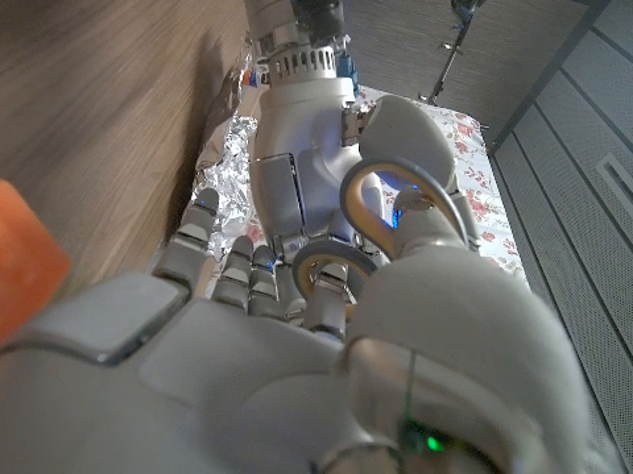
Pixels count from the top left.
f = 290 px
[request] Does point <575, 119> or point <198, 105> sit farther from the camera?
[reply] point <575, 119>
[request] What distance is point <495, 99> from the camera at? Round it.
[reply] 2.0m
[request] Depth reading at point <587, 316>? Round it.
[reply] 1.4m
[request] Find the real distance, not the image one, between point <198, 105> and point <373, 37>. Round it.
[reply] 1.7m
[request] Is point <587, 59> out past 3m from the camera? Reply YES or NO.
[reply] NO
